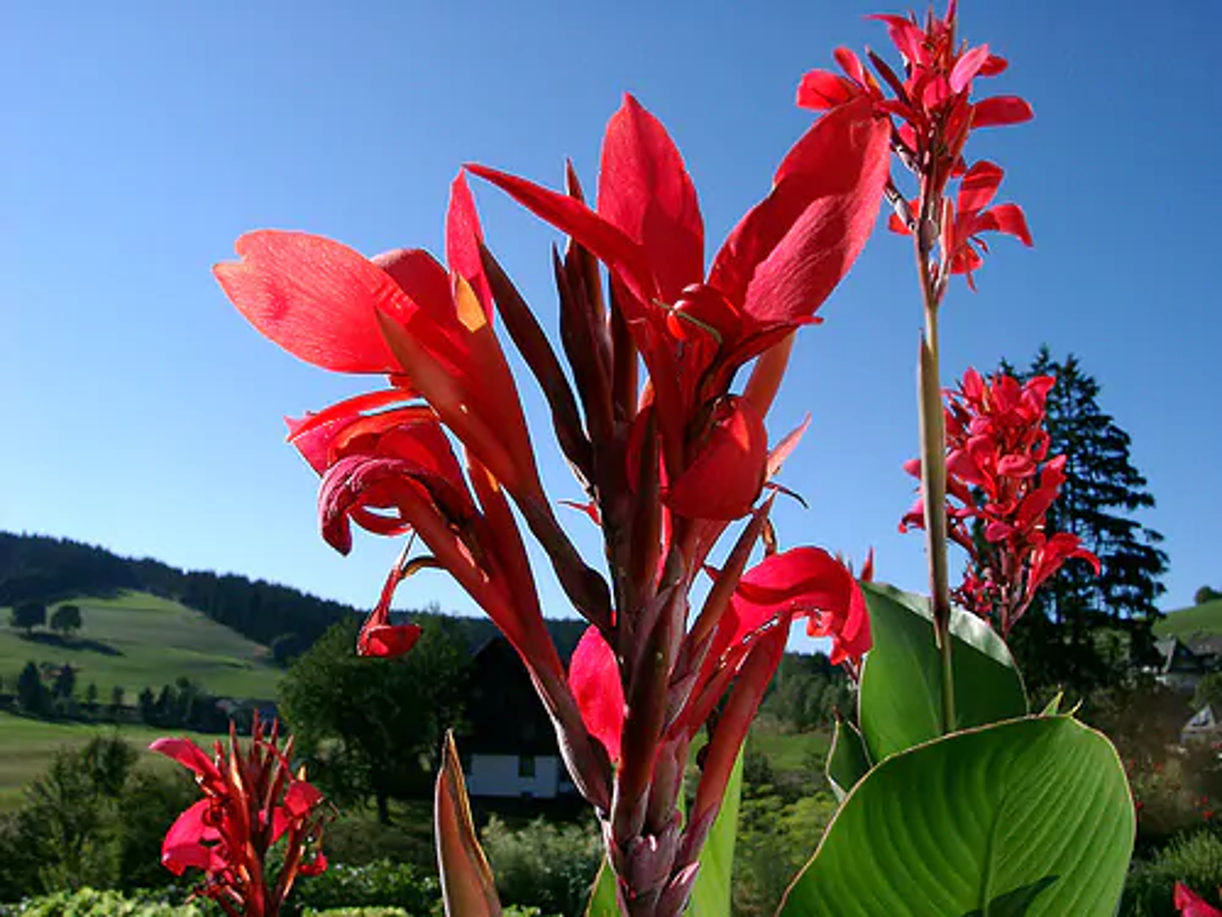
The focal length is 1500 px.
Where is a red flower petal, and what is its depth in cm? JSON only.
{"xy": [810, 218], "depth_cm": 45.9}
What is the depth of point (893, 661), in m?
0.72
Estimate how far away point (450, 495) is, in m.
0.48
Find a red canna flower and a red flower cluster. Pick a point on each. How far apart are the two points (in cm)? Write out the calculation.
Red canna flower: pixel (394, 326), depth ~ 45.4 cm
Red flower cluster: pixel (1000, 495), depth ~ 138.2 cm
Gap across the image ~ 43.0 cm
Depth gap = 138.2 - 45.4 = 92.8 cm
Straight-line distance = sqrt(gap across the image**2 + depth gap**2) = sqrt(43.0**2 + 92.8**2) = 102.3 cm
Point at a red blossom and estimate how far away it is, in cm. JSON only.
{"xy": [739, 272], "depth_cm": 47.5}
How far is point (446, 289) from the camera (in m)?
0.49
